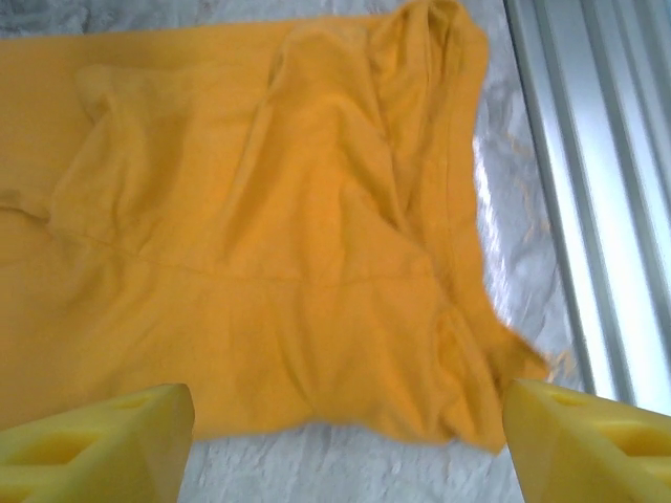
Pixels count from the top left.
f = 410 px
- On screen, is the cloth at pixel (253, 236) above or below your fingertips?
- The cloth at pixel (253, 236) appears above the fingertips in the image.
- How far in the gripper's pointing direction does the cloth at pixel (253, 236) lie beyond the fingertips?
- Approximately 121 mm.
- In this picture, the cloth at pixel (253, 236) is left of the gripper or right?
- Going by the photo, left.
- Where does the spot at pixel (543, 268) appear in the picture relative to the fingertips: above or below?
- In the picture, the spot at pixel (543, 268) is above the fingertips.
